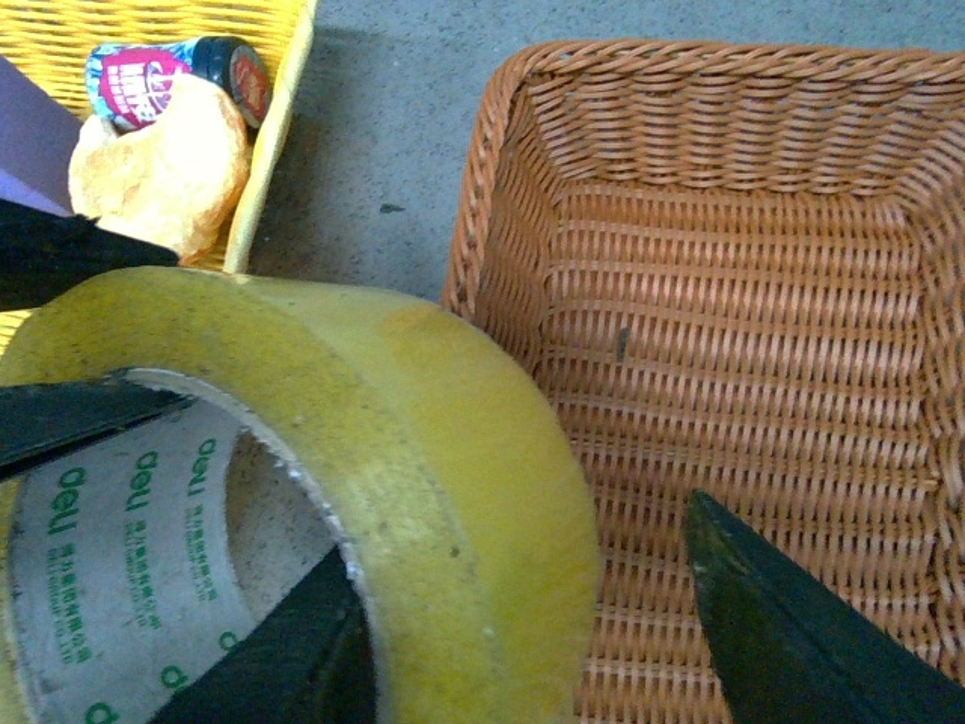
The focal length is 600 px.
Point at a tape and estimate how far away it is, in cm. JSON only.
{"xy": [430, 460], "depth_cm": 7.3}
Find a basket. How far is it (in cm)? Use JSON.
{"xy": [709, 240], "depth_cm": 28.3}
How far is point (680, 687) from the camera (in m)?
0.231
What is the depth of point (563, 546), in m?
0.089
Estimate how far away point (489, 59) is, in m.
0.346
